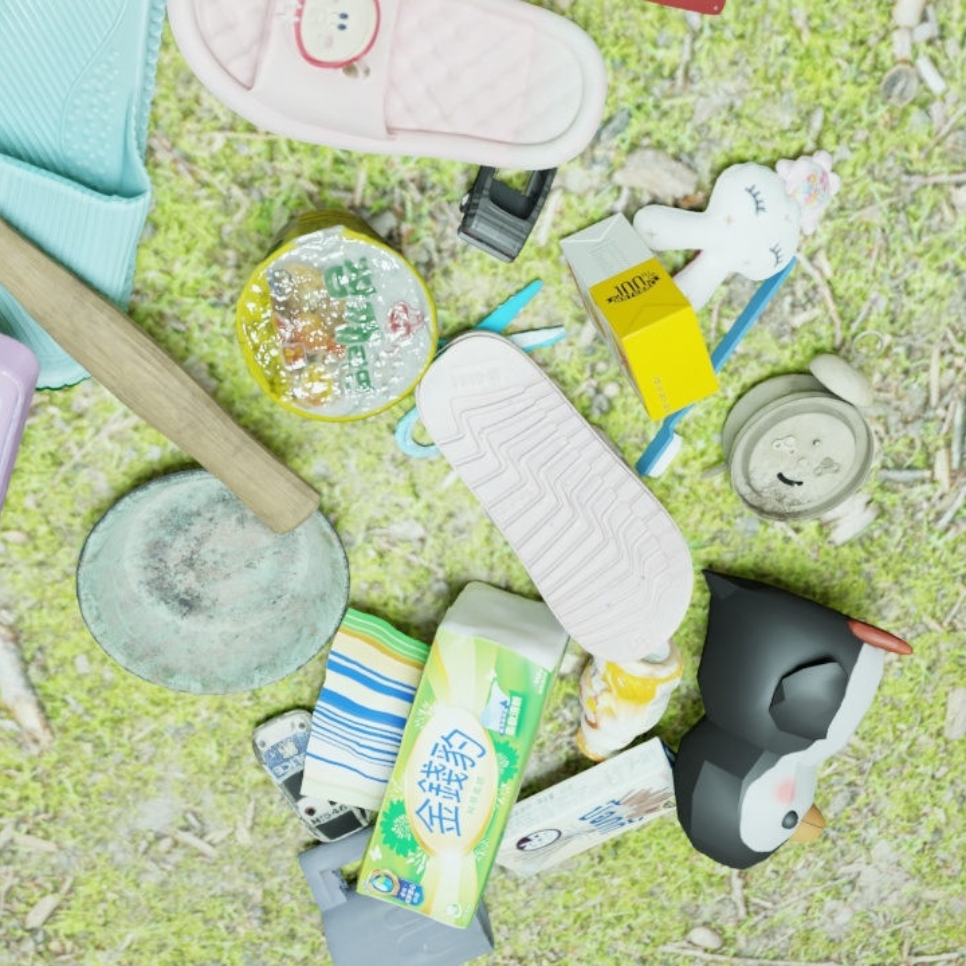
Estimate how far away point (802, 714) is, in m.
0.75
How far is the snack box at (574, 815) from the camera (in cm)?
88.3
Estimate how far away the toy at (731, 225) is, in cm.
72.1
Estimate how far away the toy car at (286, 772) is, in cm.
83.7
